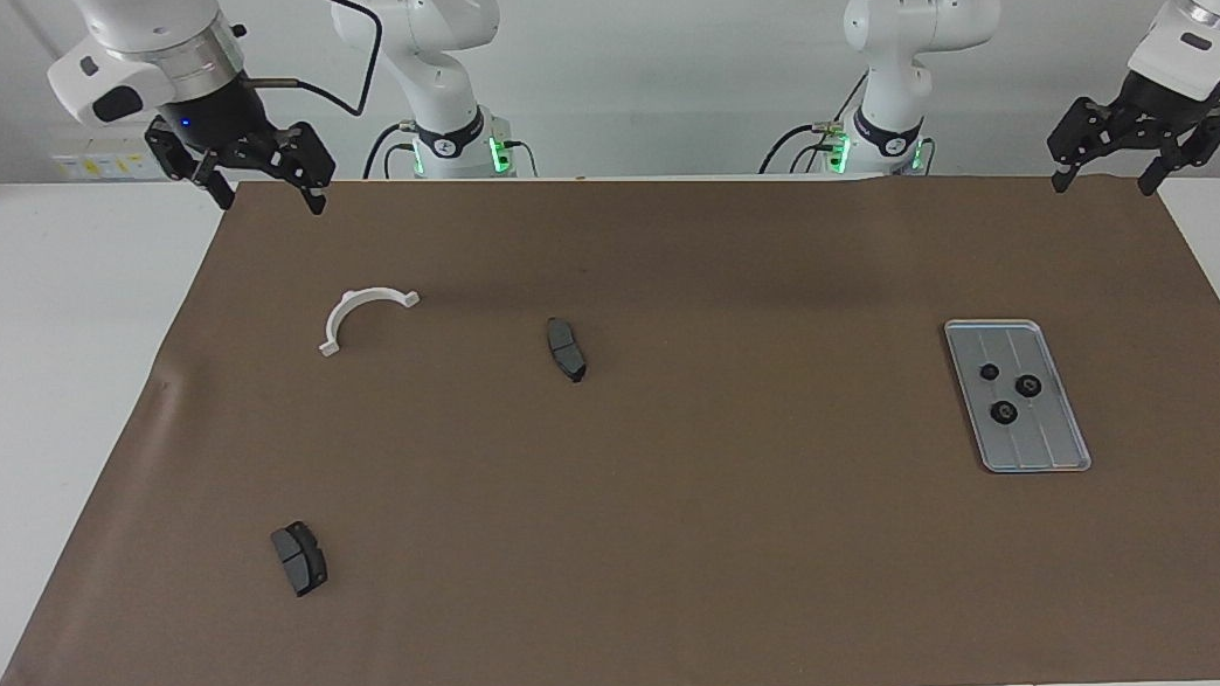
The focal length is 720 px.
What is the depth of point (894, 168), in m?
1.362
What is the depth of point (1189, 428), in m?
0.988
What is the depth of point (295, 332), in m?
1.047
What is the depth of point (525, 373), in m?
1.015
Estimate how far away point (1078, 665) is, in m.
0.804
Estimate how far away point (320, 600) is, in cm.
83.0
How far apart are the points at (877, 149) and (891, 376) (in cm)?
50.6
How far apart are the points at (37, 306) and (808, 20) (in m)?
1.567
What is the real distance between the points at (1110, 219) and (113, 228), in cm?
164.0
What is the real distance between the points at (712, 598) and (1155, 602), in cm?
52.4
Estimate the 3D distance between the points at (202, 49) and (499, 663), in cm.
65.9
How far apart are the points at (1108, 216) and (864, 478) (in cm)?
67.8
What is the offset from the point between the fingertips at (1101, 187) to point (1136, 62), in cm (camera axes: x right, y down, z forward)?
-7.4, -6.9, -17.3
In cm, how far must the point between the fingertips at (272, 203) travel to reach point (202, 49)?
20.5
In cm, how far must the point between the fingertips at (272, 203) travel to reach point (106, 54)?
21.1
